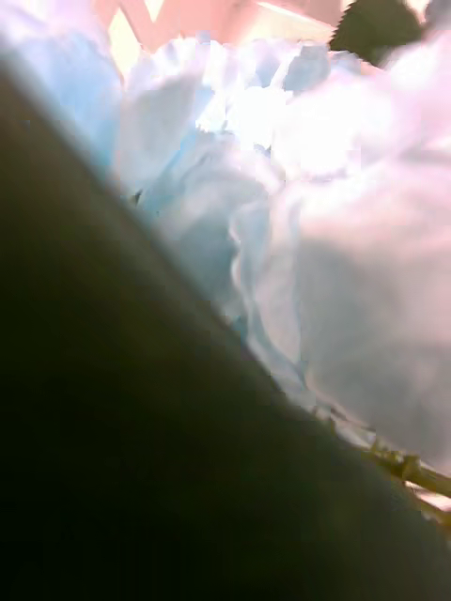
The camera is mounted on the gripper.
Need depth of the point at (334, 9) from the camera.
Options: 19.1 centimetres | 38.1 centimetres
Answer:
19.1 centimetres
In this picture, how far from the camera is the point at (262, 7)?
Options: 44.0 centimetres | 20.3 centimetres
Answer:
20.3 centimetres
